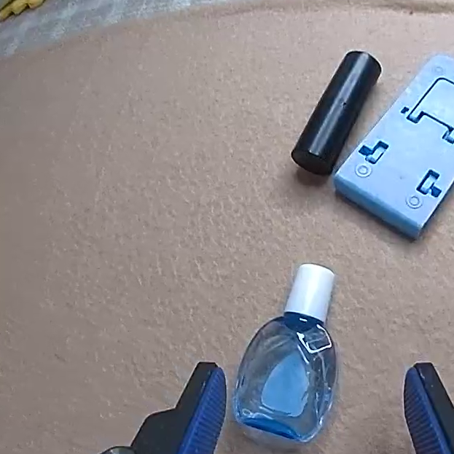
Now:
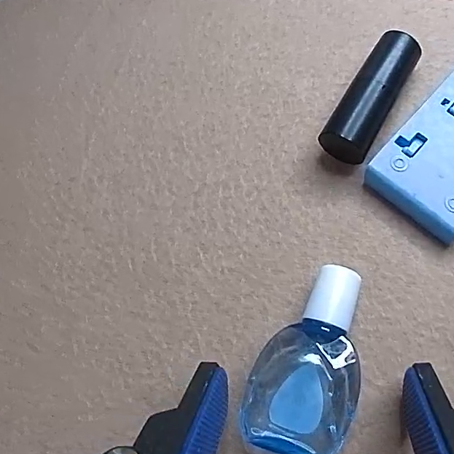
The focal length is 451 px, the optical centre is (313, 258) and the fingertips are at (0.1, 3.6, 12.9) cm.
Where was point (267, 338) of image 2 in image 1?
[255, 332]
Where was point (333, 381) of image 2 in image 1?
[311, 365]
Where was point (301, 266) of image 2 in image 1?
[283, 268]
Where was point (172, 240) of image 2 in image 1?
[174, 255]
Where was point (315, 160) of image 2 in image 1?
[292, 175]
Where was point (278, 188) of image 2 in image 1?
[261, 202]
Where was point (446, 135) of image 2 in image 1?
[406, 140]
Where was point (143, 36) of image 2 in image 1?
[140, 79]
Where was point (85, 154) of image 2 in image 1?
[97, 188]
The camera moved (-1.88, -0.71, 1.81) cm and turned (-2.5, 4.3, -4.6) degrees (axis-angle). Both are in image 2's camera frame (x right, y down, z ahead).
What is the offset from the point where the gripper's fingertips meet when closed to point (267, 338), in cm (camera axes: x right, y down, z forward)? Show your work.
Match in image 1: (255, 332)
Lens distortion: small
Corrected for the turn = (255, 332) rotated by (2.5, -4.3, 4.6) degrees = (216, 306)
Disparity in x = 216 - 267 = -51 px
Pixels from centre = 216 - 313 = -97 px
Depth = (focal length · move right - pixels from centre · move ahead) / disparity = (451 · (-1.88) - (-97) · 1.81) / (-51) = (-847.88 - (-175.57)) / (-51) = -672.31 / (-51) = 13.2 cm
Right of the camera = (x - centre x) · depth / focal length = (267 - 313) · 13.2 / 451 = -1.3 cm
Down from the camera = (y - centre y) · depth / focal length = (338 - 258) · 13.2 / 451 = 2.3 cm
Offset = (right, down, depth) - fingertips = (-1.3, 2.3, 13.2) - (0.1, 3.6, 12.9) = (-1.4, -1.3, 0.3) cm
Between the fingers? maybe
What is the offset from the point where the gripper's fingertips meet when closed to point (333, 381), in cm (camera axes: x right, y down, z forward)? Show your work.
Match in image 1: (311, 365)
Lens distortion: small
Corrected for the turn = (311, 365) rotated by (2.5, -4.3, 4.6) degrees = (270, 343)
Disparity in x = 270 - 333 = -63 px
Pixels from centre = 270 - 313 = -43 px
Depth = (focal length · move right - pixels from centre · move ahead) / disparity = (451 · (-1.88) - (-43) · 1.81) / (-63) = (-847.88 - (-77.83)) / (-63) = -770.05 / (-63) = 12.2 cm
Right of the camera = (x - centre x) · depth / focal length = (333 - 313) · 12.2 / 451 = 0.5 cm
Down from the camera = (y - centre y) · depth / focal length = (381 - 258) · 12.2 / 451 = 3.3 cm
Offset = (right, down, depth) - fingertips = (0.5, 3.3, 12.2) - (0.1, 3.6, 12.9) = (0.4, -0.3, -0.7) cm
Between the fingers? yes
